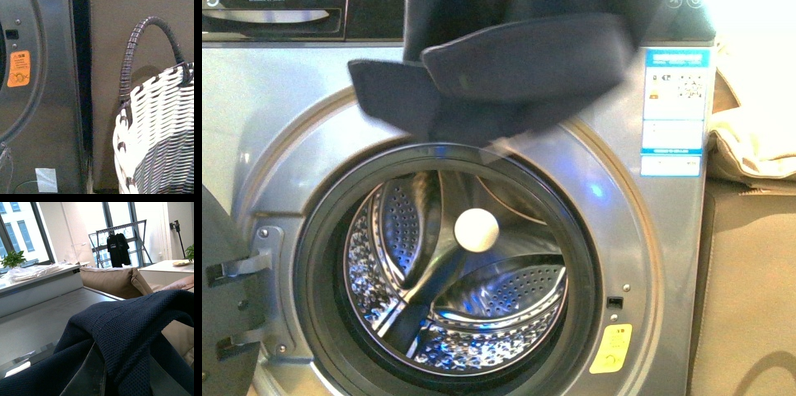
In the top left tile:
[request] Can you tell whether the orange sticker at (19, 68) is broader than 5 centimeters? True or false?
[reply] false
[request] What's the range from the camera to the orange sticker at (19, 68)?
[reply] approx. 41.7 centimeters
